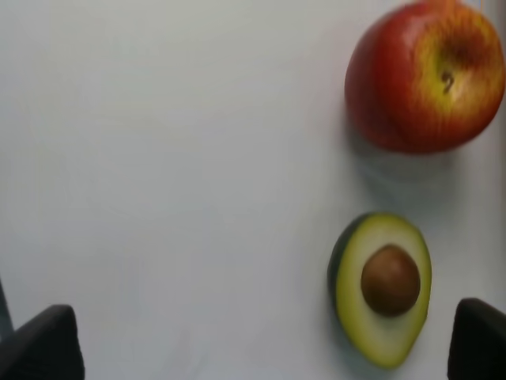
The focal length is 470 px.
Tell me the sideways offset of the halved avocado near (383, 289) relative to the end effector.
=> right: 6.1 centimeters
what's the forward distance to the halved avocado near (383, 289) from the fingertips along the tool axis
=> 10.4 centimeters
